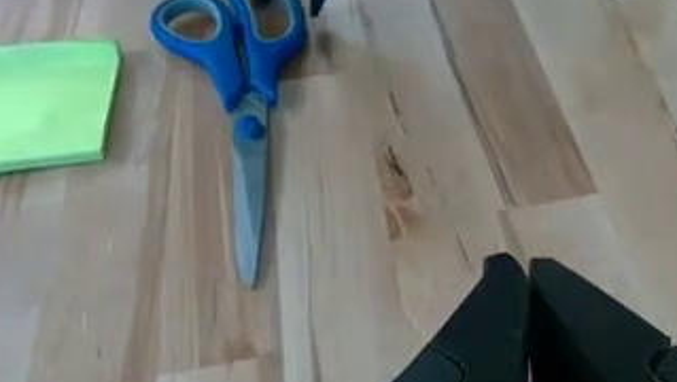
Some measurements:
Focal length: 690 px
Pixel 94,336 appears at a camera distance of 27.2 cm.
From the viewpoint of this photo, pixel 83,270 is 29.2 cm away.
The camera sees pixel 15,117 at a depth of 34.5 cm.
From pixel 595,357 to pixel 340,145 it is 24.9 cm.
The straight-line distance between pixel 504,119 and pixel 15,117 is 22.2 cm.
